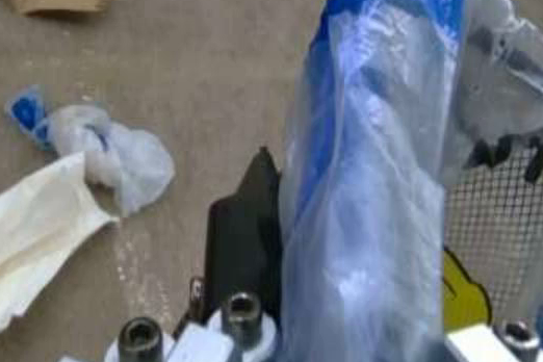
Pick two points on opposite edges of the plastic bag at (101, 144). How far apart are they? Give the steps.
True span ≈ 19.7 cm
Endpoints: (34, 86), (160, 194)
Apparent span = √((160 − 34)² + (194 − 86)²) = 166 px
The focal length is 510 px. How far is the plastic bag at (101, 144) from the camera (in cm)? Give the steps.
Depth = focal length × true span ÷ apparent span = 510 × 19.7 ÷ 166 = 60.5 cm
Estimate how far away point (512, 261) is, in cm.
19.8
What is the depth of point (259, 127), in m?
0.728
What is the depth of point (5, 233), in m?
0.461
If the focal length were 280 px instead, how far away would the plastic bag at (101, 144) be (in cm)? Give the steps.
Depth = focal length × true span ÷ apparent span = 280 × 19.7 ÷ 166 = 33.2 cm
